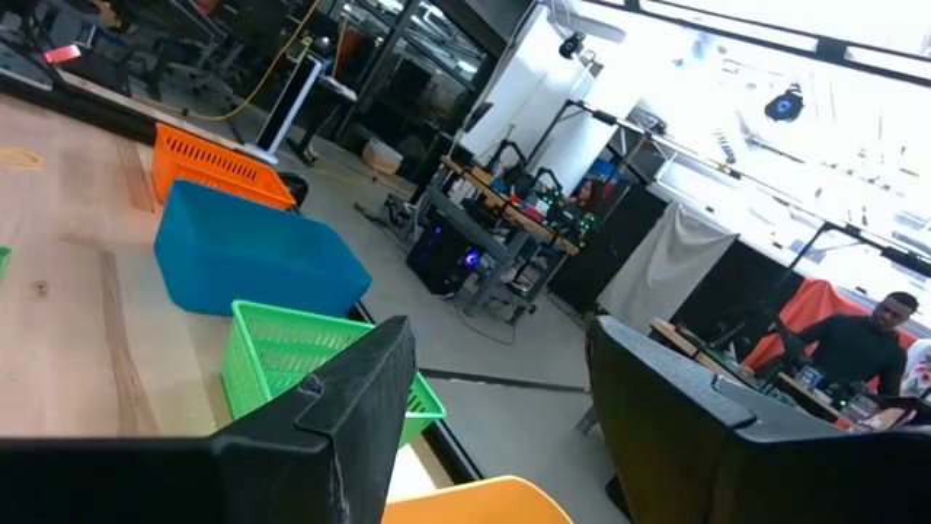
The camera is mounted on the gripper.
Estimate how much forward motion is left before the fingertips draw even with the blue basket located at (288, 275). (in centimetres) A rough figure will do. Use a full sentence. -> Along where the gripper points, the separation between its tips and the blue basket located at (288, 275) is 30 cm.
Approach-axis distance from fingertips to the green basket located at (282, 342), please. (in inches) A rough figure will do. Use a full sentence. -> Projected onto the approach axis, the distance from the fingertips to the green basket located at (282, 342) comes to 9 in.
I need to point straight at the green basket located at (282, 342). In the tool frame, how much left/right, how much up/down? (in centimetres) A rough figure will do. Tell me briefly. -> Move the gripper 15 cm left and 14 cm down.
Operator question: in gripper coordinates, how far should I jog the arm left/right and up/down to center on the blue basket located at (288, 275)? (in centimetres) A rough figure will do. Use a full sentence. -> It's 17 cm left and 11 cm down in the gripper's frame.
